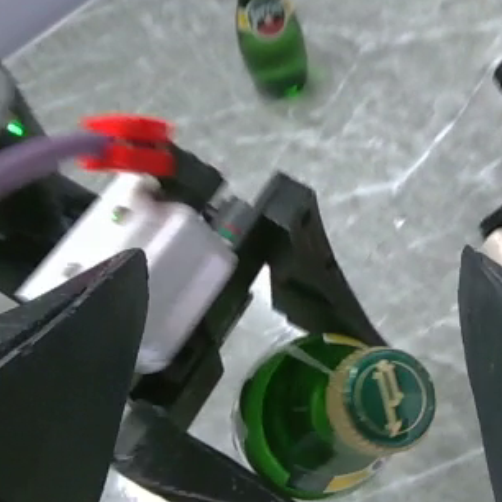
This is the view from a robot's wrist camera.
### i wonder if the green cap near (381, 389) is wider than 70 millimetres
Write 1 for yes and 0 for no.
0

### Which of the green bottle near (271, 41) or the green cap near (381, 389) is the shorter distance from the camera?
green cap

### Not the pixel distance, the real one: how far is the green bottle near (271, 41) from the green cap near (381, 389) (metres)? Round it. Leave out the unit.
0.50

